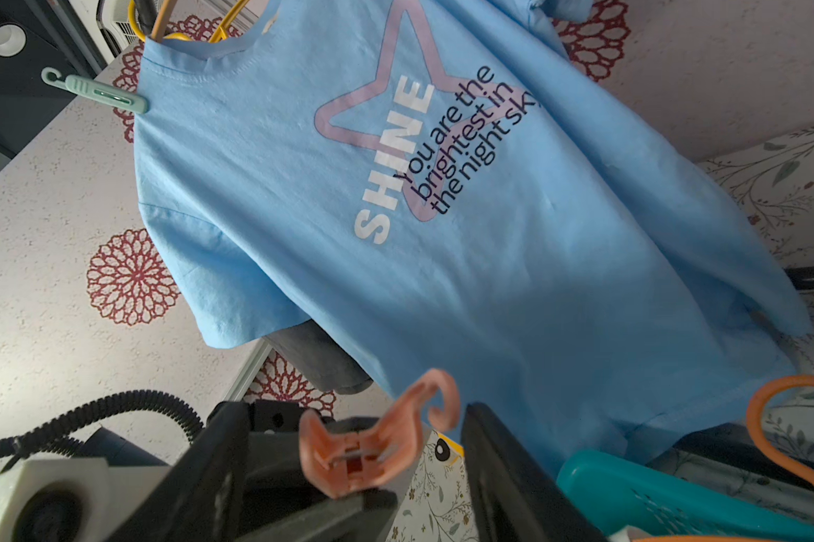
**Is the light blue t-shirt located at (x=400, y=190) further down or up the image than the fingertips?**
Up

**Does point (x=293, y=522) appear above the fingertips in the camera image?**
No

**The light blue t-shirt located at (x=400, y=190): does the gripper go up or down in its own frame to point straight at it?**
Down

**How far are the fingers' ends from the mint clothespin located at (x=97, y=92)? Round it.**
32 cm

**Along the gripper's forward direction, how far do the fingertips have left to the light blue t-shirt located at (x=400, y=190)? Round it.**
24 cm

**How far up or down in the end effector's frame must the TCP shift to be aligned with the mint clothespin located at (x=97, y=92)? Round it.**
Up: 5 cm

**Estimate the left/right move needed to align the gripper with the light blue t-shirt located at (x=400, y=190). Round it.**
Right: 4 cm

